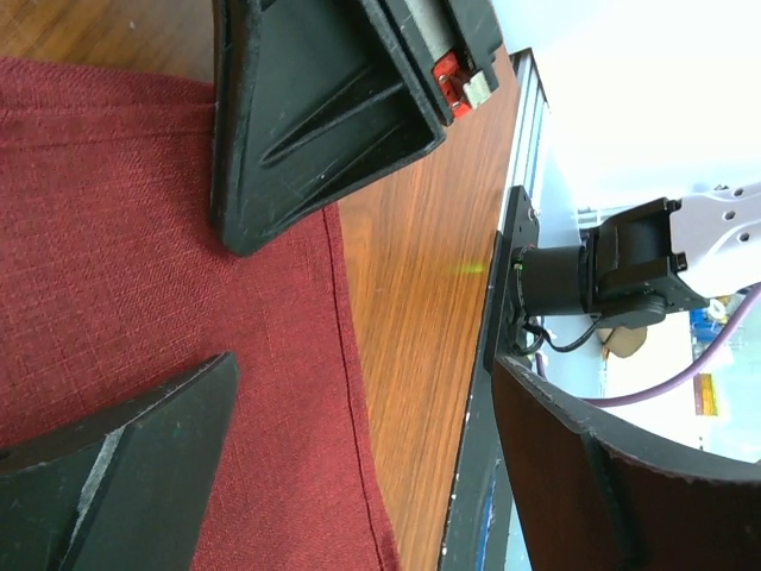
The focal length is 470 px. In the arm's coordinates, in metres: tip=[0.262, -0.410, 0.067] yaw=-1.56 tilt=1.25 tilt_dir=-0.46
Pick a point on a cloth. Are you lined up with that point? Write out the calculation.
Cloth: pixel (123, 290)
Going straight down, the gripper lands at: (251, 365)
Offset right in the picture ≈ -0.051 m
Offset up in the picture ≈ 0.023 m
Picture right, in the arm's axes = (cos(yaw), sin(yaw)) = (cos(-1.56), sin(-1.56)) = (0.011, -1.000)
Picture up, in the arm's axes = (-sin(yaw), cos(yaw)) = (1.000, 0.011)
Move = offset right · picture right + offset up · picture up = -0.051 · (0.011, -1.000) + 0.023 · (1.000, 0.011) = (0.022, 0.051) m
Target = tip + move = (0.262, -0.410) + (0.022, 0.051) = (0.284, -0.359) m
Length of the move = √(0.022² + 0.051²) = 0.056 m
Lined up (within 0.02 m)? 0.056 ≥ 0.02, so no
